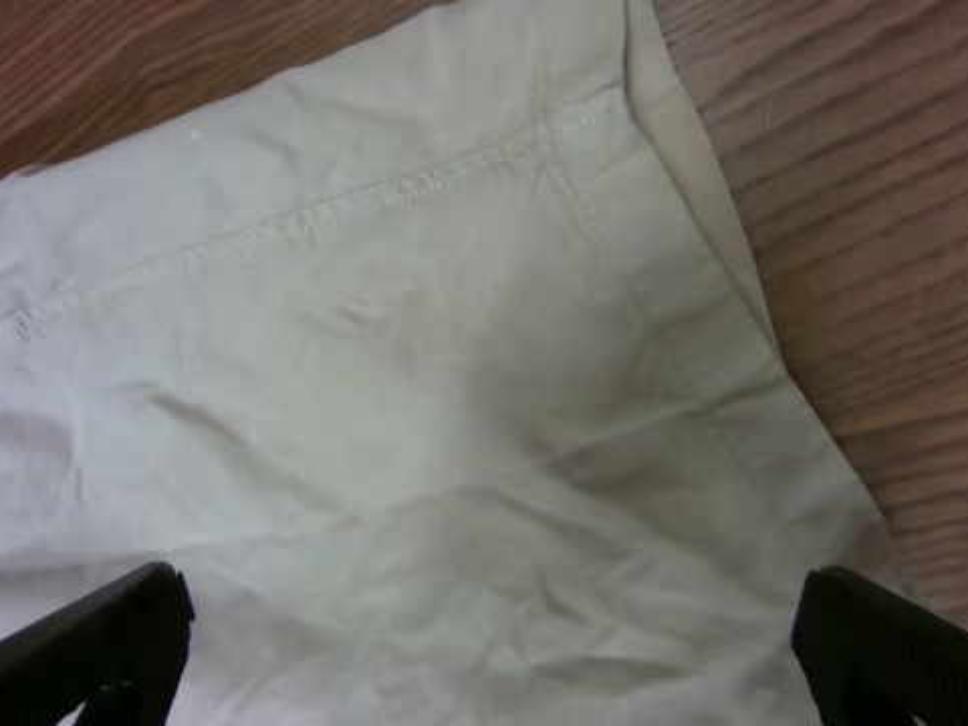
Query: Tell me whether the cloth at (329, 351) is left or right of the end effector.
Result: left
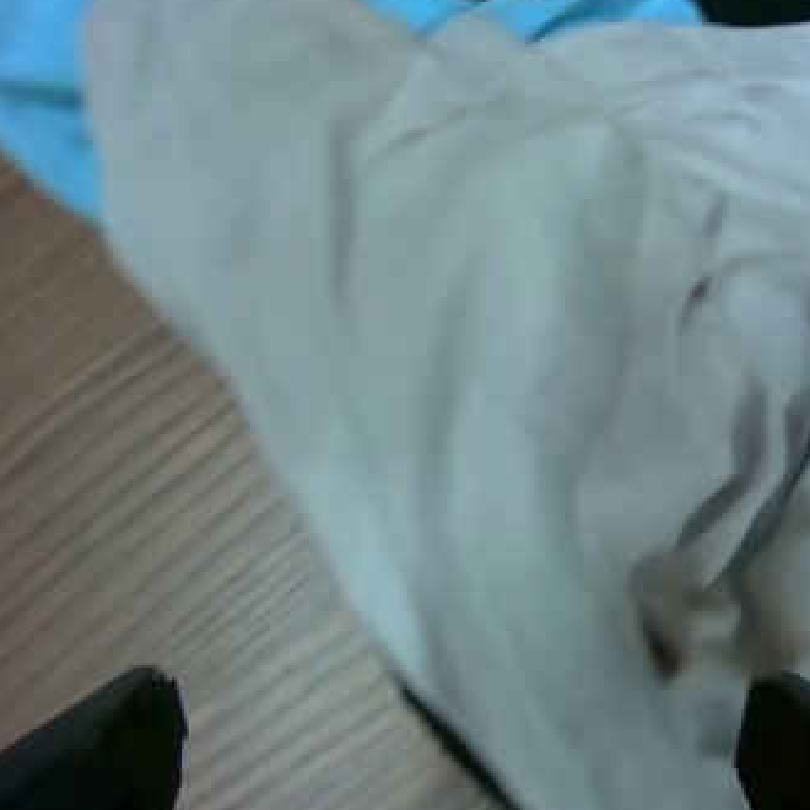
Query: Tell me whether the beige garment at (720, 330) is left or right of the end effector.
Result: right
